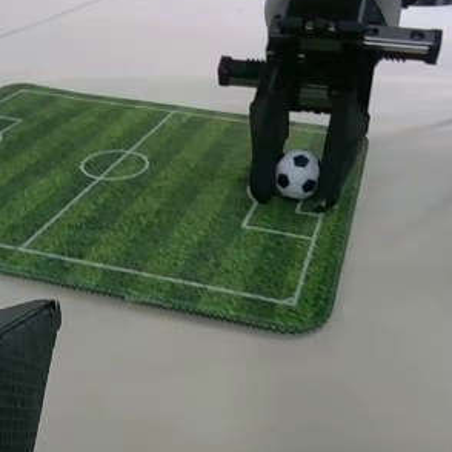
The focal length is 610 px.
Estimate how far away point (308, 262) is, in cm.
22.5
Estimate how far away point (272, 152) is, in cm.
26.2
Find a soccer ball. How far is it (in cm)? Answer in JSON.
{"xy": [299, 169], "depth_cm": 26.1}
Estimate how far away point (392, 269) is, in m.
0.225
